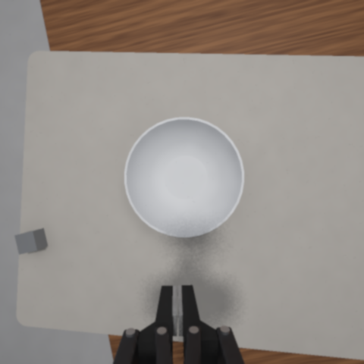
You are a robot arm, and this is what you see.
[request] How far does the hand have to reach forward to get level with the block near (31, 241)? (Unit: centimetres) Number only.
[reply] 24.3
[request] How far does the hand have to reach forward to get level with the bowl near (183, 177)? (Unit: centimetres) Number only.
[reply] 26.6
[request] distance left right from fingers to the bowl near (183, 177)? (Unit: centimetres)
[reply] right: 1.3
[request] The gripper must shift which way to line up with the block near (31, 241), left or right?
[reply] left
